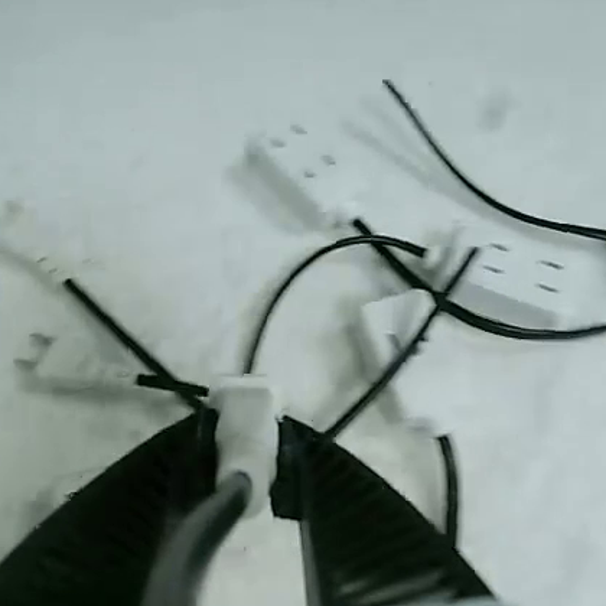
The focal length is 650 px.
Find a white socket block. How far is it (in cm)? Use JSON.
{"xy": [300, 159], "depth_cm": 29.4}
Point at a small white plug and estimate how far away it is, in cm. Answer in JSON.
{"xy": [62, 364], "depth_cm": 26.6}
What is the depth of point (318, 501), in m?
0.107
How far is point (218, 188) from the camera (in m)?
0.309
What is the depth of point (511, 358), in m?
0.262
